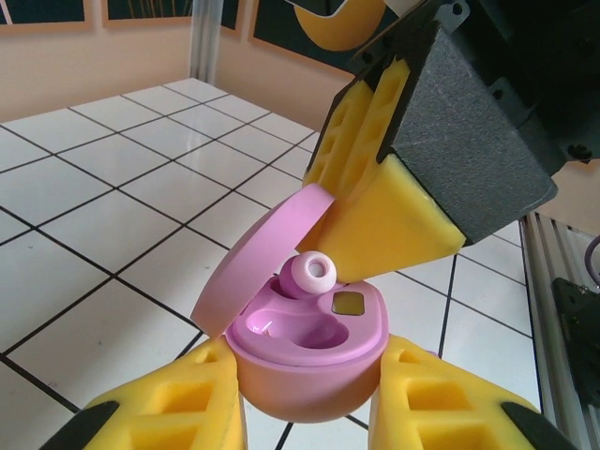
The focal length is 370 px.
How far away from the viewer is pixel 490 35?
0.105m

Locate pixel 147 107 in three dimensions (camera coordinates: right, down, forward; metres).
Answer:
(-0.253, -0.201, 0.619)

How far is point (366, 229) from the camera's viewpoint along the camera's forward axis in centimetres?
10.2

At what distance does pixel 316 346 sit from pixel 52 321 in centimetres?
28.4

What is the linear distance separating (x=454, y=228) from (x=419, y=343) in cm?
30.2

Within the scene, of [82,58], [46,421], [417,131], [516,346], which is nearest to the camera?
[417,131]

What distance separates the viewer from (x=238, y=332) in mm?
84

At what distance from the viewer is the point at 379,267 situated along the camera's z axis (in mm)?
109

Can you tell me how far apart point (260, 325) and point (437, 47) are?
82 millimetres

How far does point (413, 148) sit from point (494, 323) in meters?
0.399

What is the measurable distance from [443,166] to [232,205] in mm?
390

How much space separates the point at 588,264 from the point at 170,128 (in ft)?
1.957

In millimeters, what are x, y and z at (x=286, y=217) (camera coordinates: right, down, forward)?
(-3, -2, 83)

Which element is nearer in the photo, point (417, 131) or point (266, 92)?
point (417, 131)

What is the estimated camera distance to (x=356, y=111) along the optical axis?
125 millimetres

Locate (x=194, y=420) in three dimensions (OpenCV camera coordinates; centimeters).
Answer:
(-1.6, 3.1, 5.9)

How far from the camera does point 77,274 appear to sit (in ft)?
1.079

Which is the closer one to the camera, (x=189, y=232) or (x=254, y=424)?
(x=254, y=424)

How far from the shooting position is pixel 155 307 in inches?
12.71

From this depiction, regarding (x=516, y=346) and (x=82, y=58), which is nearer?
(x=516, y=346)

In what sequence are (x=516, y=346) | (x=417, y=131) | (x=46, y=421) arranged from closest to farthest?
(x=417, y=131)
(x=46, y=421)
(x=516, y=346)

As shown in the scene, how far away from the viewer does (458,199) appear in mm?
97

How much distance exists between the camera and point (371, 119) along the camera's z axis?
107 mm
